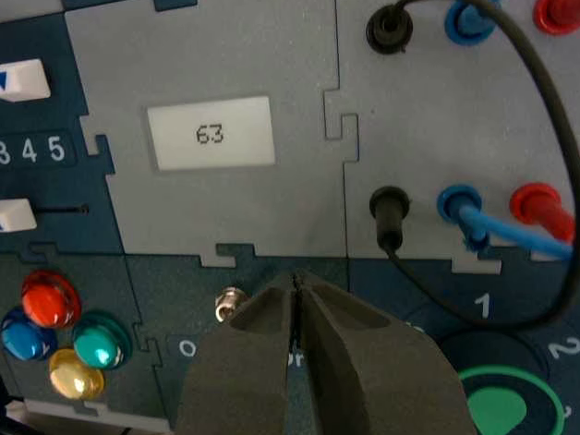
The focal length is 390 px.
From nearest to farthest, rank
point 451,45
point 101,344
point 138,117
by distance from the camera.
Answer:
1. point 451,45
2. point 138,117
3. point 101,344

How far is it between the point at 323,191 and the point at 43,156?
12.2 centimetres

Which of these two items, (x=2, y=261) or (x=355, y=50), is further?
(x=2, y=261)

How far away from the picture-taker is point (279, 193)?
0.493 feet

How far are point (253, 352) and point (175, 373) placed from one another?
139 mm

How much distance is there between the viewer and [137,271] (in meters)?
0.178

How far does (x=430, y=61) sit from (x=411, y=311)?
9.2cm

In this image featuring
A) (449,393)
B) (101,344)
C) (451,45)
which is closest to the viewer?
(449,393)

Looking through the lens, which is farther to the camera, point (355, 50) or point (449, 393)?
point (355, 50)

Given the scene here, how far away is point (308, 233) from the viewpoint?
154 millimetres

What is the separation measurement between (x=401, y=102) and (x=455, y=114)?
0.057 ft

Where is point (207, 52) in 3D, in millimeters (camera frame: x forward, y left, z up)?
(137, 29, 58)

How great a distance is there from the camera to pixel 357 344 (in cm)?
8.2

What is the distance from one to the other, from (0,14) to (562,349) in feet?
0.816

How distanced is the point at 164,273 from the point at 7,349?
0.412ft

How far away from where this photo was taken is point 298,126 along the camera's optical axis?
0.458ft

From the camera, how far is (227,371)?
0.071 meters

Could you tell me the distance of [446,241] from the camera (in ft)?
0.470

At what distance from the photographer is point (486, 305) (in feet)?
0.489

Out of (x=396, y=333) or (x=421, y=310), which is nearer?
(x=396, y=333)

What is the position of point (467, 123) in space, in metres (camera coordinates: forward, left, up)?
(0.128, -0.057, 0.030)

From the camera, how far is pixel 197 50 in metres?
0.137

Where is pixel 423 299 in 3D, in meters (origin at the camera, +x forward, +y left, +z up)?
(0.154, -0.051, -0.032)
